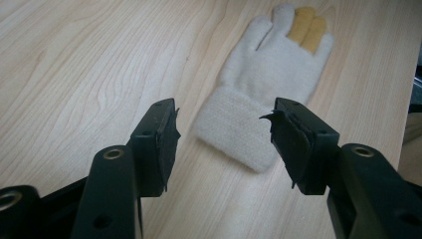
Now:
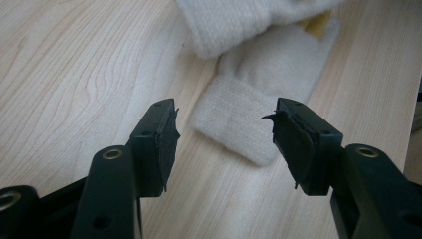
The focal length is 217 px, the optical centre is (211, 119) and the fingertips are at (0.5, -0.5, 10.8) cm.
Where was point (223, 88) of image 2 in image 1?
[223, 99]
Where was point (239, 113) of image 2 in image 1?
[238, 122]
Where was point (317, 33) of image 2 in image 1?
[312, 48]
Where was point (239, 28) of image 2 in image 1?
[238, 44]
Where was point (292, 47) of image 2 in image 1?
[288, 61]
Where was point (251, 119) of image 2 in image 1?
[249, 127]
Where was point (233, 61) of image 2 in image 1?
[233, 74]
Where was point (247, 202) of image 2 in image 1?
[245, 206]
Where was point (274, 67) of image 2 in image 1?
[271, 79]
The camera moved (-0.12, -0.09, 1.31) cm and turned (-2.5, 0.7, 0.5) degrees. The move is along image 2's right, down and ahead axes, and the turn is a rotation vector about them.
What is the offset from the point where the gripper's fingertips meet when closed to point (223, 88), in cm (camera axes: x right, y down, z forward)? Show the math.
Match in image 1: (223, 99)
Lens distortion: small
With the camera's turn undone = (223, 99) rotated by (2.5, -0.7, -0.5) degrees = (220, 89)
Parallax in x = 220 - 223 = -3 px, too small to triangulate
Depth by eye: about 17.8 cm
Right of the camera = (x - centre x) * depth / focal length = (223 - 211) * 17.8 / 217 = 1.0 cm
Down from the camera = (y - centre y) * depth / focal length = (88 - 119) * 17.8 / 217 = -2.5 cm
From the fingertips = (right, down, depth) - fingertips = (1.0, -2.5, 17.8) - (0.5, -0.5, 10.8) = (0.5, -2.0, 7.0) cm
If I closed now, would that point be between the fingertips? no
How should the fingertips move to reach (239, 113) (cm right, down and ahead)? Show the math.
Match in image 1: (238, 122)
Lens distortion: small
With the camera's turn undone = (238, 122) rotated by (2.5, -0.7, -0.5) degrees = (235, 112)
Parallax in x = 235 - 239 = -4 px, too small to triangulate
Depth by eye: about 17.3 cm
Right of the camera = (x - centre x) * depth / focal length = (239 - 211) * 17.3 / 217 = 2.2 cm
Down from the camera = (y - centre y) * depth / focal length = (113 - 119) * 17.3 / 217 = -0.5 cm
From the fingertips = (right, down, depth) - fingertips = (2.2, -0.5, 17.3) - (0.5, -0.5, 10.8) = (1.7, 0.0, 6.5) cm
If I closed now, would that point be between the fingertips? no
